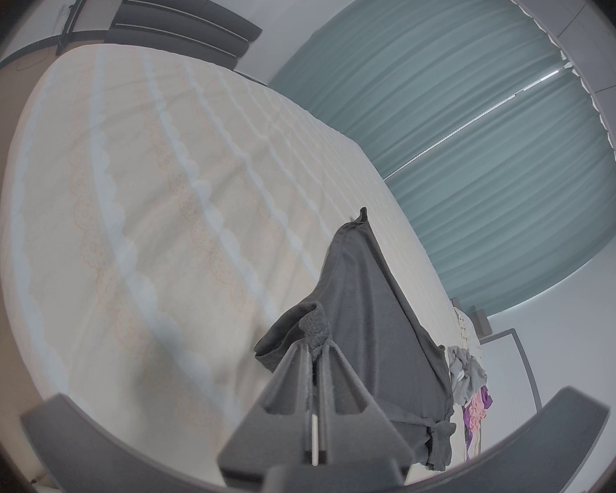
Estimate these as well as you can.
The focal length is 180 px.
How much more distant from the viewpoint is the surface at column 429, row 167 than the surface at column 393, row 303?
904 mm
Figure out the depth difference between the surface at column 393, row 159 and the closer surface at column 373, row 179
512 mm
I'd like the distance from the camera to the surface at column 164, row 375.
76 mm
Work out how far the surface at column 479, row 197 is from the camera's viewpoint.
1090 mm
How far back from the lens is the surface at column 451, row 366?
465 mm
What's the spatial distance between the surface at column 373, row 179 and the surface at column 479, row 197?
1075 mm
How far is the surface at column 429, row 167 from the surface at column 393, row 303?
1420 mm
